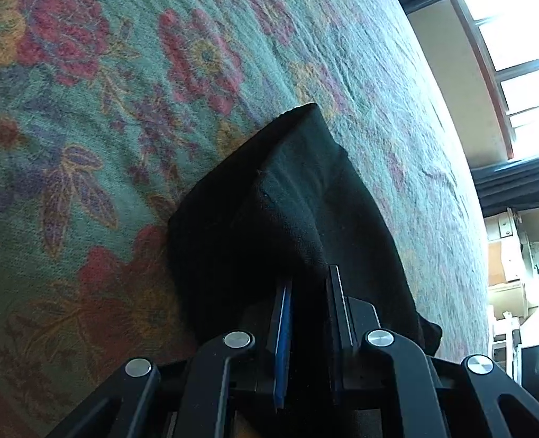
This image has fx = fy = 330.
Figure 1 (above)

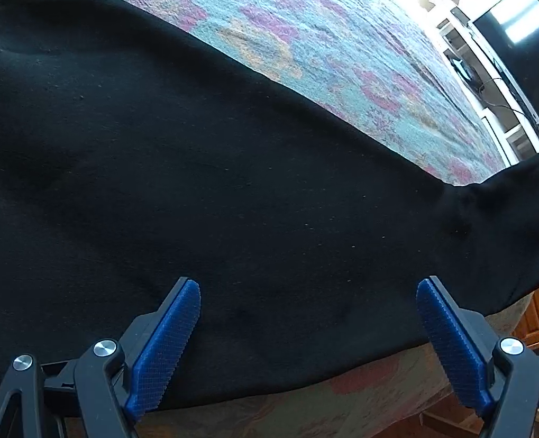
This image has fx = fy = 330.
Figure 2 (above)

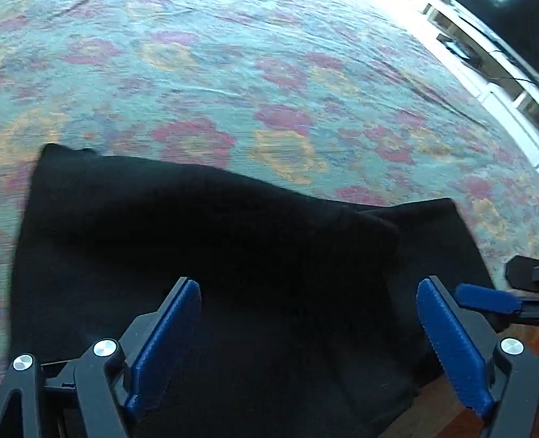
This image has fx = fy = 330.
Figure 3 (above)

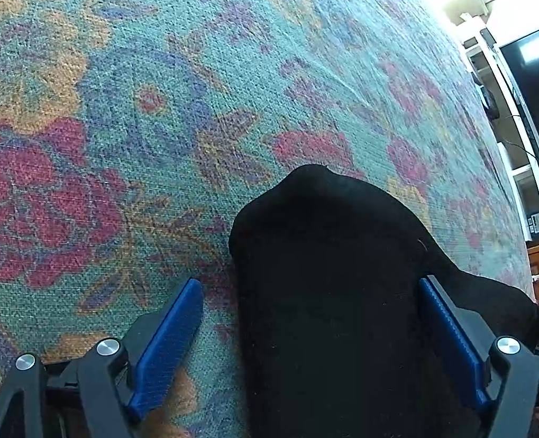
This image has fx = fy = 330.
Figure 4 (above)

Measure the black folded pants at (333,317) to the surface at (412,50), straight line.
49 cm.
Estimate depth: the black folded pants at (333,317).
11 cm.
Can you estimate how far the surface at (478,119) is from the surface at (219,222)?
76 cm.
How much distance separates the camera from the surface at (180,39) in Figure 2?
17 cm.
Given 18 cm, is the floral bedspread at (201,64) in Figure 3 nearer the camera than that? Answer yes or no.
No.
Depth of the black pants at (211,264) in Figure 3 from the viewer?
21 cm.
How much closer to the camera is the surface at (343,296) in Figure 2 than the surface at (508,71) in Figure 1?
223 cm.
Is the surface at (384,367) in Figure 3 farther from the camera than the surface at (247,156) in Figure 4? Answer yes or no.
Yes.
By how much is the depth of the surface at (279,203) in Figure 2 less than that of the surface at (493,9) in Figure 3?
109 cm.
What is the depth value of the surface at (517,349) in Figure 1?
175 cm.
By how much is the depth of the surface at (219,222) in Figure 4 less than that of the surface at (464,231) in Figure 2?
13 cm.
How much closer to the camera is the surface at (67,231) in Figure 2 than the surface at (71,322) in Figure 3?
5 cm.
